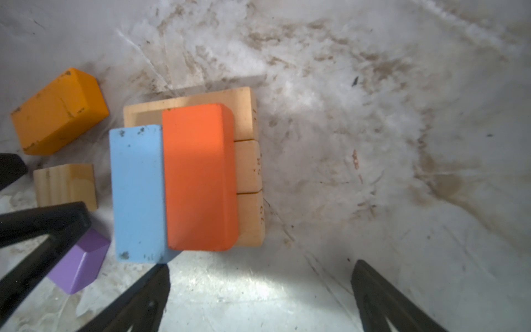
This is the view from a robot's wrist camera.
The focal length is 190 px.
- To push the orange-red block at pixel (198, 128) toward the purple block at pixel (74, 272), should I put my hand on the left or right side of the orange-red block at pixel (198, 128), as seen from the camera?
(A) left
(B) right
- B
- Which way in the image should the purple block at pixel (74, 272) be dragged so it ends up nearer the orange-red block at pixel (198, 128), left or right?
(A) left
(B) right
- B
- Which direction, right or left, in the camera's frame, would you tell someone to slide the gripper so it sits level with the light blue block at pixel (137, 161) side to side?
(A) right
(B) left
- B
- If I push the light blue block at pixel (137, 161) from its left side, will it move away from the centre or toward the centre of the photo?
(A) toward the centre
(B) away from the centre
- A
